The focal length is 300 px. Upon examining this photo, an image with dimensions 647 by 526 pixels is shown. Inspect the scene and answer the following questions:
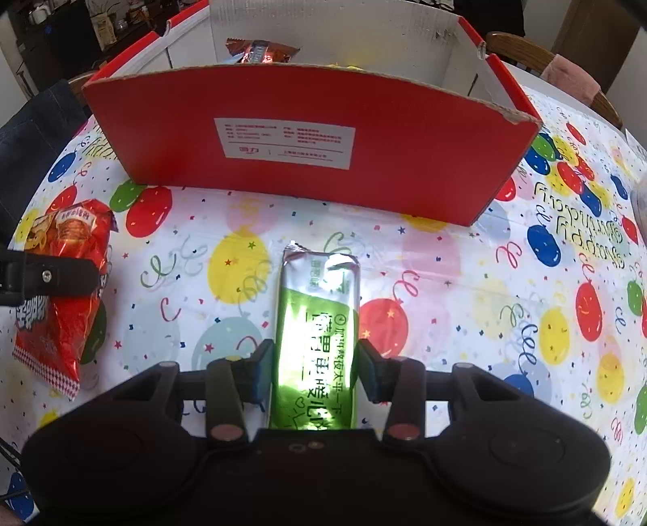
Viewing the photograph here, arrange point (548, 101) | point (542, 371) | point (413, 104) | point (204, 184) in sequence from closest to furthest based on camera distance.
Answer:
point (413, 104)
point (542, 371)
point (204, 184)
point (548, 101)

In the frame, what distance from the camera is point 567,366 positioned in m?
0.163

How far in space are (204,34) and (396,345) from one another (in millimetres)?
362

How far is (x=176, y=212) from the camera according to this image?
0.680 ft

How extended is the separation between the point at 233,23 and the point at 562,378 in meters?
0.468

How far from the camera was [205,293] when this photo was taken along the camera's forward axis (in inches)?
7.21

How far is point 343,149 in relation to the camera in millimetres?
161

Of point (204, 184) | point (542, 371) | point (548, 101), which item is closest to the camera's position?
point (542, 371)

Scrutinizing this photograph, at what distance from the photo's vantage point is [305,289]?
150 millimetres

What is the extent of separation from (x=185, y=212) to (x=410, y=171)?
16.0 centimetres

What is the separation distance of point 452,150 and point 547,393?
0.178 meters

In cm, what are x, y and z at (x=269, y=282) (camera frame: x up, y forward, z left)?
(-0.4, 18.7, 3.0)

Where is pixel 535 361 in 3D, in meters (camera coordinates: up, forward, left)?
(-0.061, 0.166, -0.155)

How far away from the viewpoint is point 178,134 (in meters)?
0.163

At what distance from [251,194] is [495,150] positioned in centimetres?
16.7

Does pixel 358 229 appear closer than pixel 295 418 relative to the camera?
No

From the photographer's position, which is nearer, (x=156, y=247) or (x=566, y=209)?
(x=156, y=247)

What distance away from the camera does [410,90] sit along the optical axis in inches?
4.52

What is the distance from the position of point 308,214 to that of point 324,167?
3.8 centimetres

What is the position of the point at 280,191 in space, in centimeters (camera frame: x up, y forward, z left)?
(6.1, 21.0, 2.7)

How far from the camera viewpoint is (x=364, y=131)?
0.146 metres

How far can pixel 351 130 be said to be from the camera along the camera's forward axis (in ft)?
0.480

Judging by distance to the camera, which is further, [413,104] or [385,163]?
[385,163]
